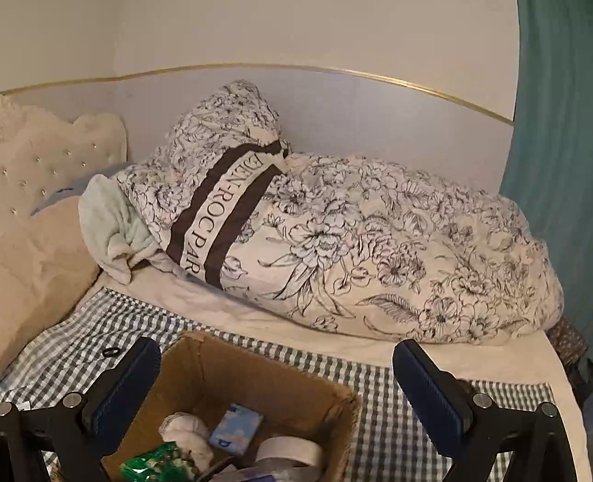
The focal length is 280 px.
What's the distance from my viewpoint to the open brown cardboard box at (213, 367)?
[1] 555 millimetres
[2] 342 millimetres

2

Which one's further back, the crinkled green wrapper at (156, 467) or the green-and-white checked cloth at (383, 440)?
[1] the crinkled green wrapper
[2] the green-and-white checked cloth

2

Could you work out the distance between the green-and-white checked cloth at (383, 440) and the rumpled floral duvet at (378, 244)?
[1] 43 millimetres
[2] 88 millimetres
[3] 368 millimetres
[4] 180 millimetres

3

